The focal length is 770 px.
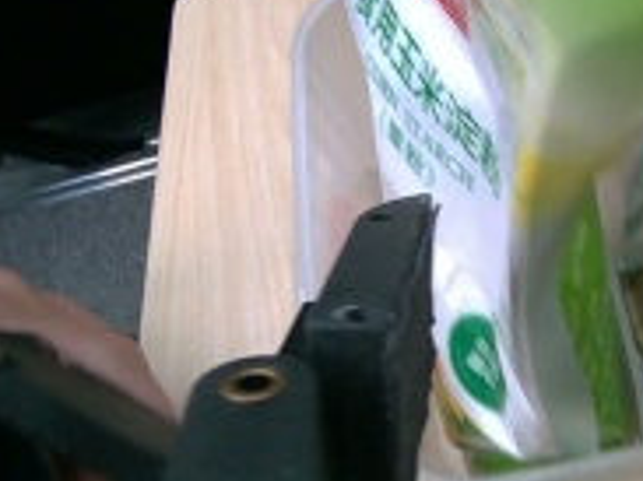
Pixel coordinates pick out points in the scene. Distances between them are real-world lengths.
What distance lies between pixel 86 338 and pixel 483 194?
0.282 feet

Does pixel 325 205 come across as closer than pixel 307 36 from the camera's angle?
Yes

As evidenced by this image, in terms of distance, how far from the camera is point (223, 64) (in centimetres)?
38.0

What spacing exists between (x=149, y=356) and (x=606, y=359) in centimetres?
18.6

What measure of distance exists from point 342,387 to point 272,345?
8.44 inches

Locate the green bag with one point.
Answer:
[514, 131]

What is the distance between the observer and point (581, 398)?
16.7cm

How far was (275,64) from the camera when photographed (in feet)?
1.202

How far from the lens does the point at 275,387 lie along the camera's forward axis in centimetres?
7.1

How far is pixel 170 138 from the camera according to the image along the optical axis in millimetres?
365

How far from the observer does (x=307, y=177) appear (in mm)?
199

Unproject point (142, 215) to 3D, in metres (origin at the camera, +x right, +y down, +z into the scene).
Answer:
(-0.273, -0.041, 1.292)

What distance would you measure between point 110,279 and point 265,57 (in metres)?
0.932

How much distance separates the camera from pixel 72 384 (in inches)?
5.62

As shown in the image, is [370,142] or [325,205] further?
[370,142]

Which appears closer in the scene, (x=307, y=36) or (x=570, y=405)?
(x=570, y=405)

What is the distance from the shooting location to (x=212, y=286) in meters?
0.311

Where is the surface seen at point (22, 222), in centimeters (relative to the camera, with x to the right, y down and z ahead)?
(-47.8, -3.2, 138.5)
